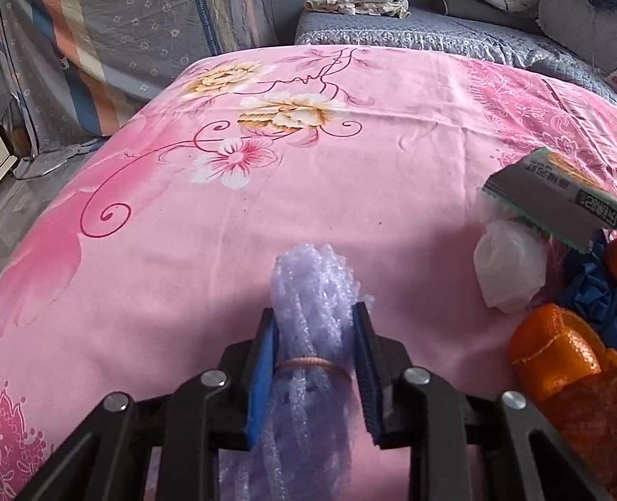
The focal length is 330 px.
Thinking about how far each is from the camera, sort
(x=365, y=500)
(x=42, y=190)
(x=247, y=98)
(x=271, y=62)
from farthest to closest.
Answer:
1. (x=42, y=190)
2. (x=271, y=62)
3. (x=247, y=98)
4. (x=365, y=500)

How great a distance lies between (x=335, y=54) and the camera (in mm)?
360

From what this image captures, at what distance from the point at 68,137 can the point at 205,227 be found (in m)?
2.12

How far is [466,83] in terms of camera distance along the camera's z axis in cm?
29.6

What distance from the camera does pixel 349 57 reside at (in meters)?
0.35

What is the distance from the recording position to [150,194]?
0.21m

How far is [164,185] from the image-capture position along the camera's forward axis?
21.5 cm

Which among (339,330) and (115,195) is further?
(115,195)

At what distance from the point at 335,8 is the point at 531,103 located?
134.0 centimetres

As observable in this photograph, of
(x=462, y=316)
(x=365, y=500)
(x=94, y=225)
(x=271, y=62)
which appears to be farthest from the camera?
(x=271, y=62)

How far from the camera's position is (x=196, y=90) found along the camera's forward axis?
0.33 metres

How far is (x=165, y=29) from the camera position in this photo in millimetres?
1192

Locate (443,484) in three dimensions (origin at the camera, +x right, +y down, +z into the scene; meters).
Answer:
(0.025, 0.044, 0.044)

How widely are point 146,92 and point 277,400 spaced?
1809 mm

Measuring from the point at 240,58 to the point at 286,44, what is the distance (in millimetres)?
1537

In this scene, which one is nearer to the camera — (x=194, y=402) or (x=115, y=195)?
(x=194, y=402)

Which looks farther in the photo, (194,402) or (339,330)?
(339,330)

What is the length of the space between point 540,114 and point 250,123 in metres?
0.30

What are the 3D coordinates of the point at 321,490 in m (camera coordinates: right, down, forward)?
(0.004, 0.074, 0.080)

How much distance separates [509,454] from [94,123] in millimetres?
2100

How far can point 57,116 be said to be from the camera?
143.7 centimetres

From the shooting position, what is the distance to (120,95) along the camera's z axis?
1.41m

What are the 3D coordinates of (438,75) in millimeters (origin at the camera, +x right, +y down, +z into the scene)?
(147, -196, 307)
